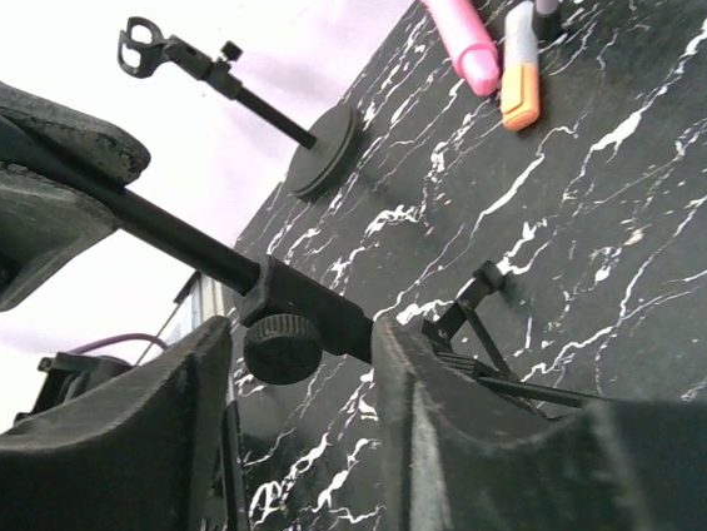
closest to lens, the spot at pixel (502, 40) or the spot at pixel (168, 184) - the spot at pixel (502, 40)
distance between the spot at pixel (502, 40) and the spot at pixel (362, 243) - 19.0 centimetres
the spot at pixel (88, 190) depth estimate - 12.9 centimetres
